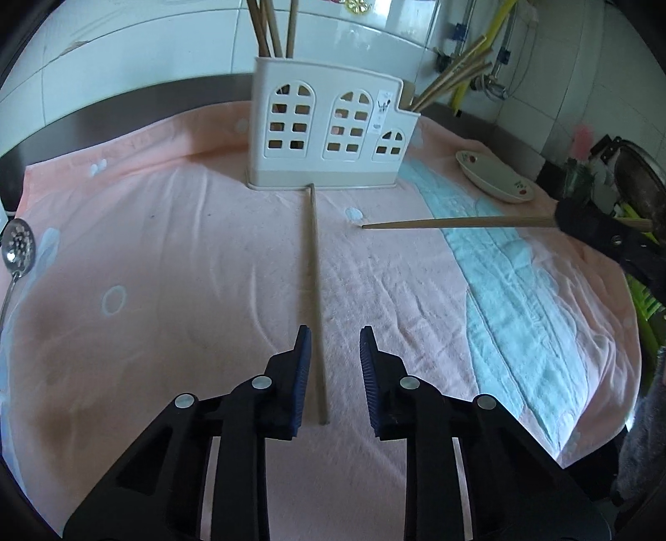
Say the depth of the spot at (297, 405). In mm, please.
Its depth is about 74 mm.
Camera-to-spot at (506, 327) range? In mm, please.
Around 195 mm.
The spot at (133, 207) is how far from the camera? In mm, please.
Looks like 204 mm.
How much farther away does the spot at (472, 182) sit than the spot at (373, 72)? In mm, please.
It's 225 mm farther away.
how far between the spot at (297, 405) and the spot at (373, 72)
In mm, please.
Estimated: 268 mm.
